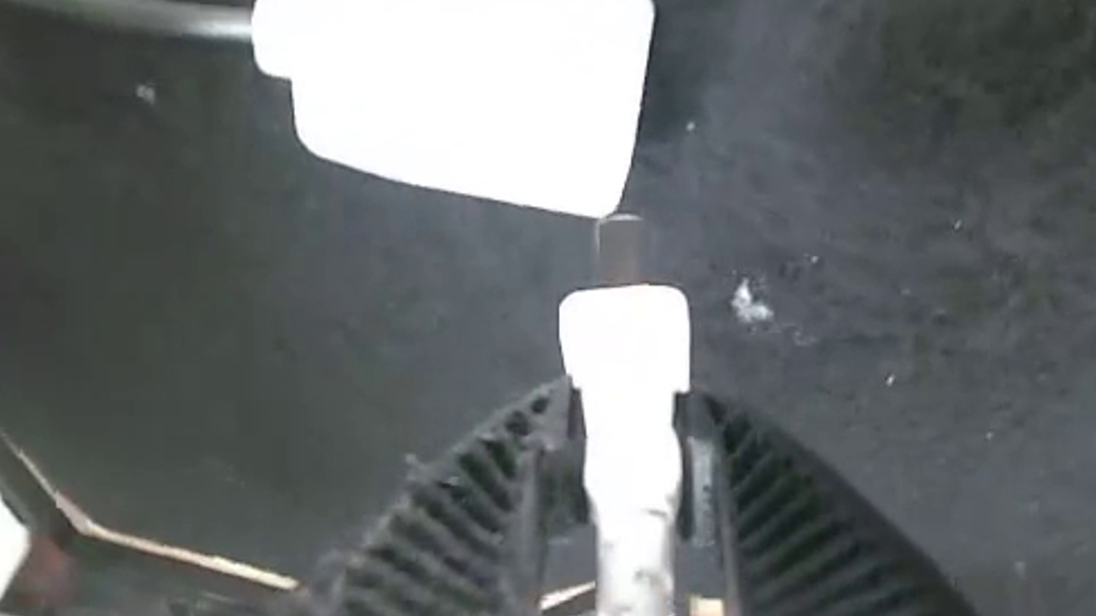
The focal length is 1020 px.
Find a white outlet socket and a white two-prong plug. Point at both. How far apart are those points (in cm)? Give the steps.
White outlet socket: at (461, 75), depth ~ 13.9 cm
White two-prong plug: at (625, 367), depth ~ 12.9 cm
Difference across the image ~ 4.5 cm
Depth difference = 13.9 - 12.9 = 1.0 cm
Distance = sqrt(difference across the image**2 + depth difference**2) = sqrt(4.5**2 + 1.0**2) = 4.6 cm
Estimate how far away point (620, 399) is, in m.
0.128
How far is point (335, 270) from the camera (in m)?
0.188
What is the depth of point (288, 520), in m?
0.238
